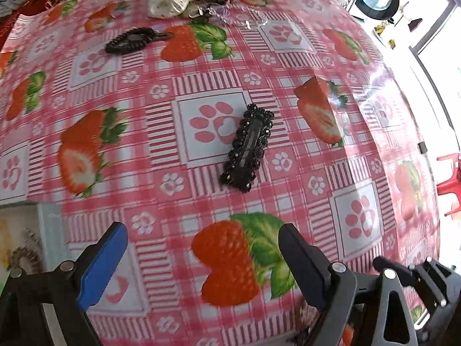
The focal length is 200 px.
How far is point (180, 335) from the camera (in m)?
0.13
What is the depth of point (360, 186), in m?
0.16
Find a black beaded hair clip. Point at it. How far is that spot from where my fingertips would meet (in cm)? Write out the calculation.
Where the fingertips would meet: pixel (201, 221), depth ~ 13.1 cm
Black beaded hair clip: pixel (249, 143), depth ~ 16.5 cm
Forward = object depth - fingertip depth = 16.5 - 13.1 = 3.4 cm
Right of the fingertips ~ 4.0 cm
Down from the fingertips ~ -5.6 cm
Total distance = sqrt(forward**2 + right**2 + down**2) = sqrt(3.4**2 + 4.0**2 + (-5.6)**2) = 7.7 cm
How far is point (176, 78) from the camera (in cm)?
19.1
